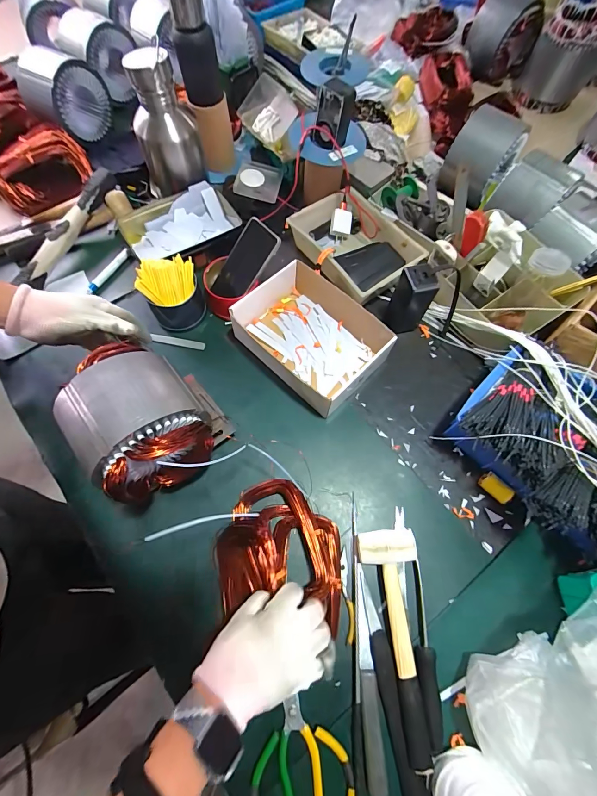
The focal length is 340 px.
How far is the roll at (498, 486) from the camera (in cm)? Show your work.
Edges: (481, 476), (510, 501)
Physical span across the line of sight ≈ 6.2 cm
Span in the image = √((510 − 481)² + (501 − 476)²) = 38 px
Distance = focal length × physical span / span in the image = 340 × 6.2 / 38 = 55.5 cm
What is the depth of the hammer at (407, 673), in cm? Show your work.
Edges: (384, 530), (419, 774)
Physical span across the line of sight ≈ 33.2 cm
Span in the image = √((419 − 384)² + (774 − 530)²) = 246 px
Distance = focal length × physical span / span in the image = 340 × 33.2 / 246 = 45.9 cm
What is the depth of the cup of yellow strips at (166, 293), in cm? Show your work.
Edges: (177, 254), (177, 332)
Physical span across the line of sight ≈ 14.4 cm
Span in the image = 332 − 254 = 78 px
Distance = focal length × physical span / span in the image = 340 × 14.4 / 78 = 62.8 cm
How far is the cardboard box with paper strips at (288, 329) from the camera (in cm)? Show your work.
Edges: (247, 293), (358, 392)
Physical span across the line of sight ≈ 27.0 cm
Span in the image = √((358 − 247)² + (392 − 293)²) = 149 px
Distance = focal length × physical span / span in the image = 340 × 27.0 / 149 = 61.6 cm
